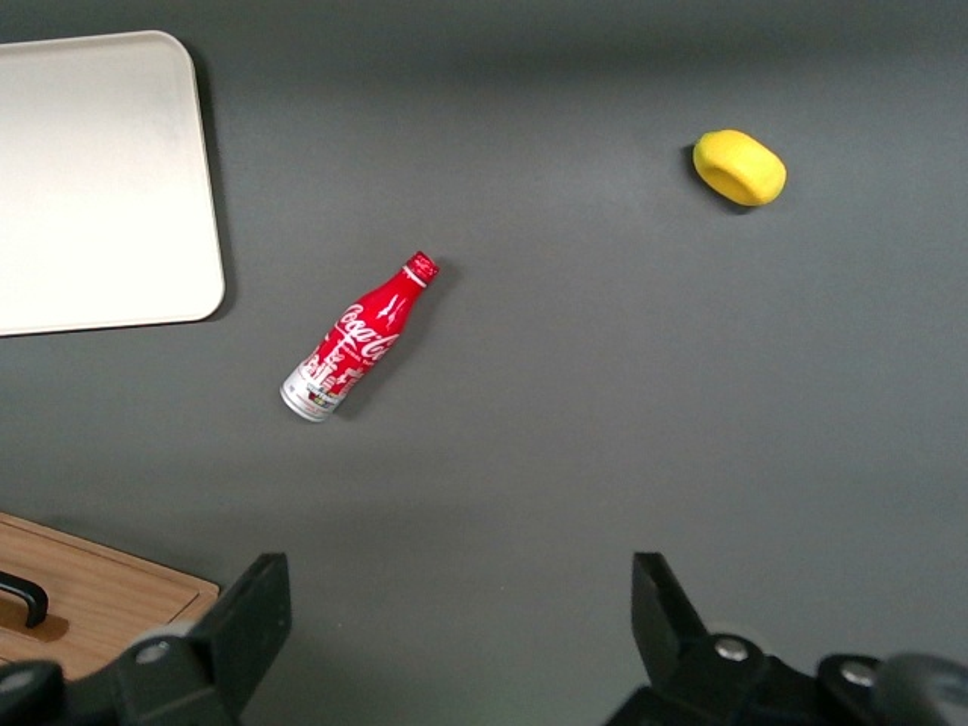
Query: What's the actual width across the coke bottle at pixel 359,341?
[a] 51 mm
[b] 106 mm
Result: [a]
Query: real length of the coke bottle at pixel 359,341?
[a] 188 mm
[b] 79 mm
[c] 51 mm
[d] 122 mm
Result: [a]
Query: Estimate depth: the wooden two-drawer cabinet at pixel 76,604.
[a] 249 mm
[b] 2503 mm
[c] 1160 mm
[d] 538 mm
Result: [d]
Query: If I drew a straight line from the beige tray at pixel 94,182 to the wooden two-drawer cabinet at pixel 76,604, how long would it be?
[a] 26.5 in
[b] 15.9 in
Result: [b]
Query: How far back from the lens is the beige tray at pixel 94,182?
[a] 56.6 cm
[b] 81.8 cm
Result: [a]
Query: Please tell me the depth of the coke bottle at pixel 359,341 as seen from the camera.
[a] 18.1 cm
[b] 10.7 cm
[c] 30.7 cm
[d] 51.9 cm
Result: [d]
